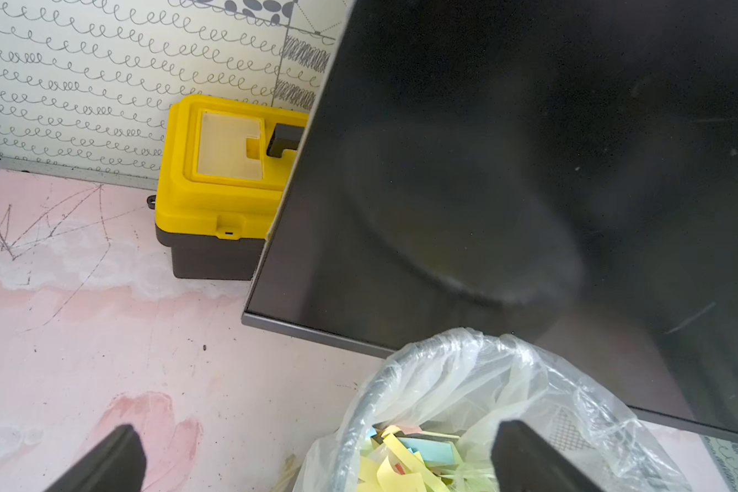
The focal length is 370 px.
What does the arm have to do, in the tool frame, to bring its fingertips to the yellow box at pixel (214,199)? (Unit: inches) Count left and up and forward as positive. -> 4.3, -2.1, 11.5
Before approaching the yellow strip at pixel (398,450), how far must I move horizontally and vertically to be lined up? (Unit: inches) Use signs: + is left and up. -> -3.0, -9.7
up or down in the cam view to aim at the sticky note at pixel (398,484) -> down
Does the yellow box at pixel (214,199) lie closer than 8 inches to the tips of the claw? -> No.
